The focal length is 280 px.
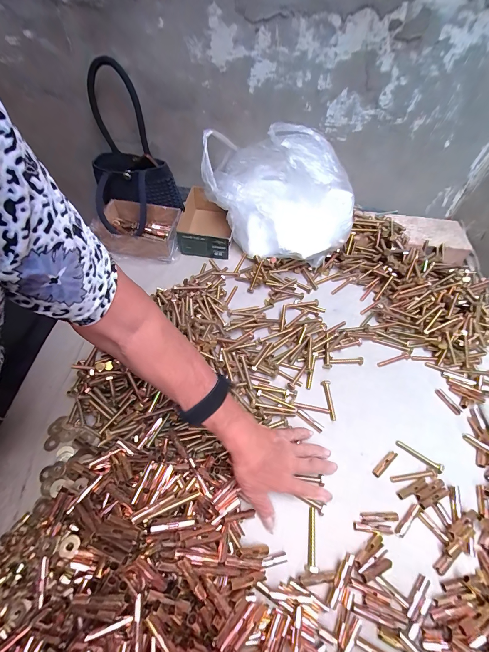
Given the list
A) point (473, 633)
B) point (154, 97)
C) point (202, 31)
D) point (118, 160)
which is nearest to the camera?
point (473, 633)

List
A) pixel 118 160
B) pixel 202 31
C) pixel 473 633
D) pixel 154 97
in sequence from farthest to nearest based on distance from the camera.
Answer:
pixel 118 160
pixel 154 97
pixel 202 31
pixel 473 633

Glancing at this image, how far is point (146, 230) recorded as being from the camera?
0.632 meters

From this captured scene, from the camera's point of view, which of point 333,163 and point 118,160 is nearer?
point 333,163

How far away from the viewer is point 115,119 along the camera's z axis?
561 mm

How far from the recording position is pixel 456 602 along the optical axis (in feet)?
1.065

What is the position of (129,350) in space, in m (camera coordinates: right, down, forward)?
(-0.113, 0.024, 0.278)

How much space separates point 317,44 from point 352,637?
0.832m

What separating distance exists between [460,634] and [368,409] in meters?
0.256

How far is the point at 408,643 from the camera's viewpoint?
0.991ft

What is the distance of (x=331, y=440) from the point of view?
17.24 inches

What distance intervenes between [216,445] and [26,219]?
0.333m

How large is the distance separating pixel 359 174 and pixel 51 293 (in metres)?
0.759

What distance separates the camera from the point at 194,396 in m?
0.312

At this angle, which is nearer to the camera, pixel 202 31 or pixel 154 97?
pixel 202 31

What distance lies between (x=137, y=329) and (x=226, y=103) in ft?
1.685

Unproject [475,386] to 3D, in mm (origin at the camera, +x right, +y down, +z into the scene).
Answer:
(405, 106, 493)

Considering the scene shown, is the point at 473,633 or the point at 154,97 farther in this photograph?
the point at 154,97

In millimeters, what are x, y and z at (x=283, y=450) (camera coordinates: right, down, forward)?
(53, 169, 381)

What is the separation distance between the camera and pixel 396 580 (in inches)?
13.32

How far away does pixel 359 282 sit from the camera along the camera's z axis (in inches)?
25.39

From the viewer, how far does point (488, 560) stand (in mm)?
353

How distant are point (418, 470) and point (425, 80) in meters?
0.749
